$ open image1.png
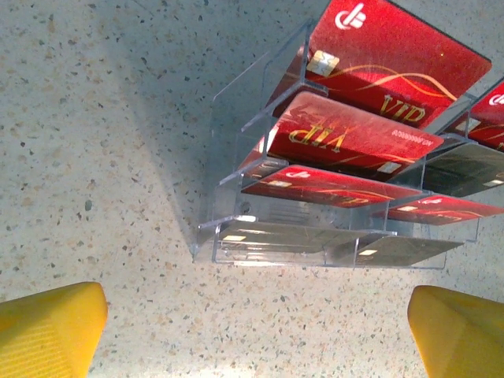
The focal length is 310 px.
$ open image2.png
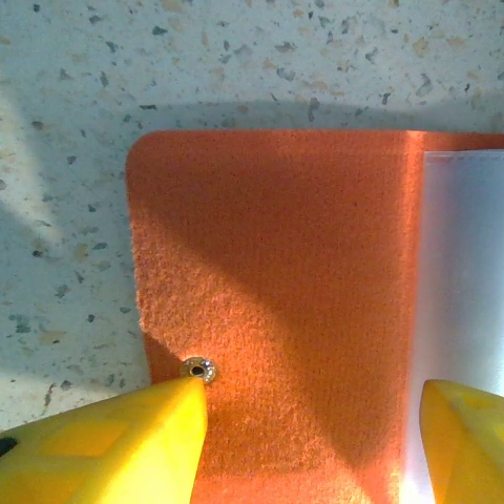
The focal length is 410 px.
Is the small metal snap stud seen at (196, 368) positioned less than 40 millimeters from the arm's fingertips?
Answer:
yes
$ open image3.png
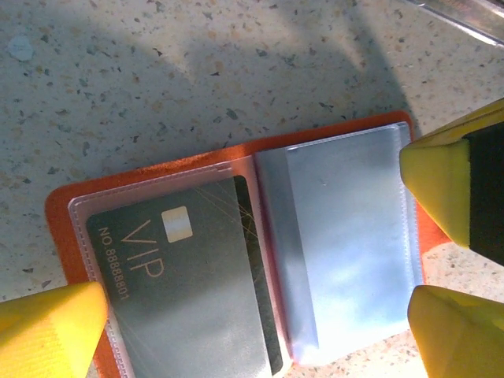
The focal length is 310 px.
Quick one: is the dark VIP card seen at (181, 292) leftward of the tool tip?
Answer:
yes
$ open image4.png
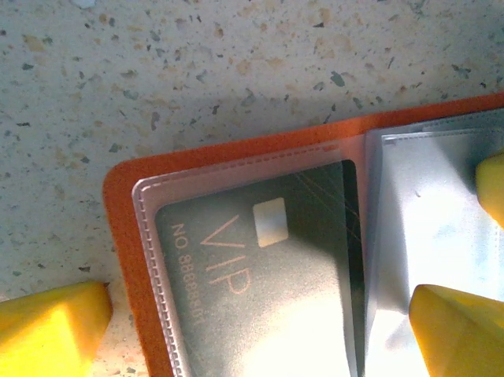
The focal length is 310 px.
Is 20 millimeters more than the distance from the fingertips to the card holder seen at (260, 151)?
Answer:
no
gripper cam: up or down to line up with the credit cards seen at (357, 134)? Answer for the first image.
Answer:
up
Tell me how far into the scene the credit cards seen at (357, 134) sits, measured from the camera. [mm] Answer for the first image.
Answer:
133
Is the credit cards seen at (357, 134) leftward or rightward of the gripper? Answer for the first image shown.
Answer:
right
